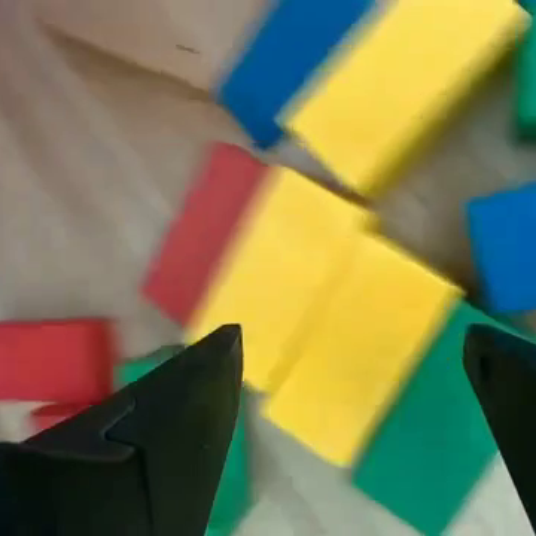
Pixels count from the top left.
How far would the fingers have to move in a straight line to touch the yellow blocks seen at (320, 322)? Answer in a sentence. -> From the fingertips, the distance to the yellow blocks seen at (320, 322) comes to 3cm.
